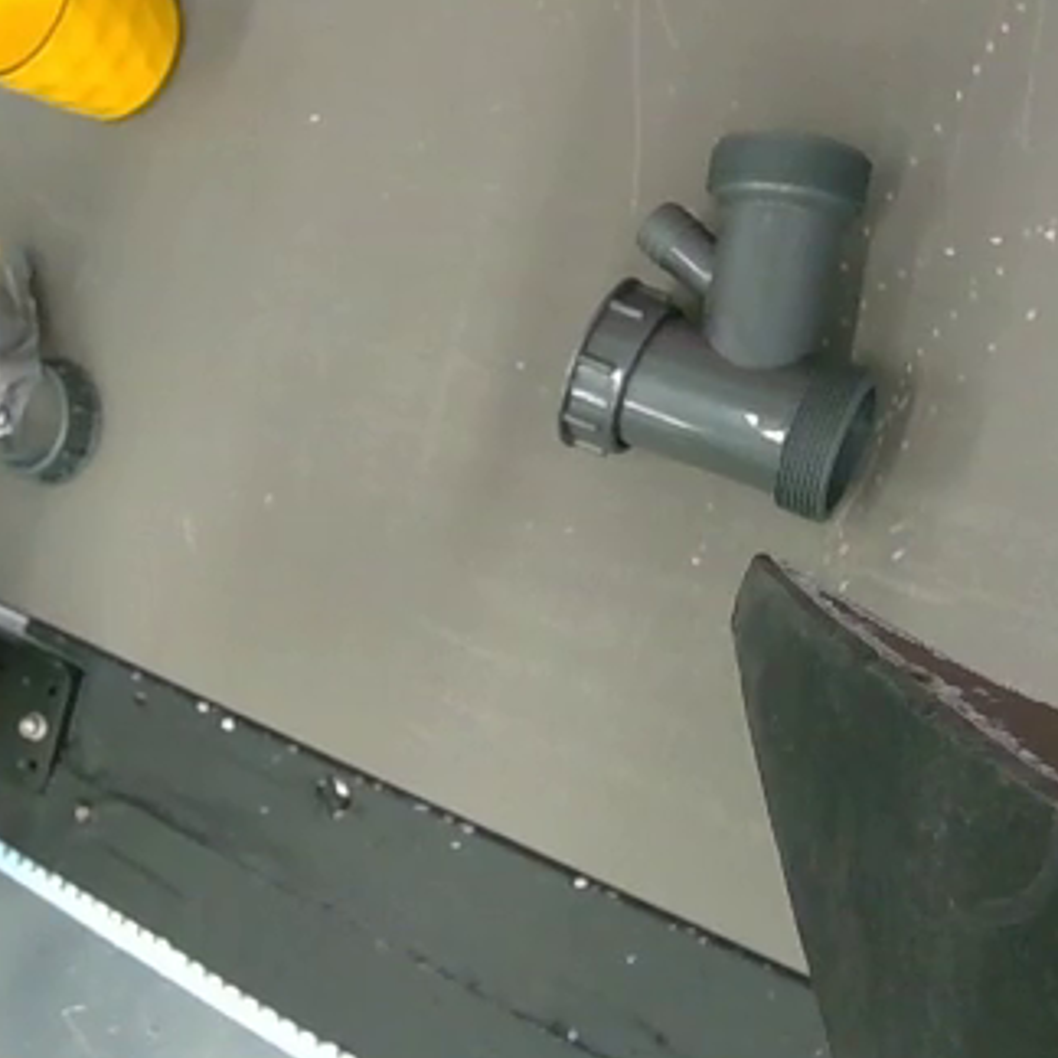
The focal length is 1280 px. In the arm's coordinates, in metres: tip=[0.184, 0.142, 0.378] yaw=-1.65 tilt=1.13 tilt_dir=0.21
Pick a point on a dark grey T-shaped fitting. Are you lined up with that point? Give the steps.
Dark grey T-shaped fitting: at (733, 393)
Where the gripper would land, going straight down: (888, 624)
Gap right in the picture ≈ -0.039 m
Gap up in the picture ≈ 0.079 m
Picture right, in the arm's axes = (cos(yaw), sin(yaw)) = (cos(-1.65), sin(-1.65)) = (-0.079, -0.997)
Picture up, in the arm's axes = (-sin(yaw), cos(yaw)) = (0.997, -0.079)
Move = gap right × picture right + gap up × picture up = -0.039 × (-0.079, -0.997) + 0.079 × (0.997, -0.079) = (0.082, 0.033) m
Target = tip + move = (0.184, 0.142) + (0.082, 0.033) = (0.266, 0.175) m
Distance to move = √(0.082² + 0.033²) = 0.088 m
Lined up (within 0.02 m)? 0.088 ≥ 0.02, so no
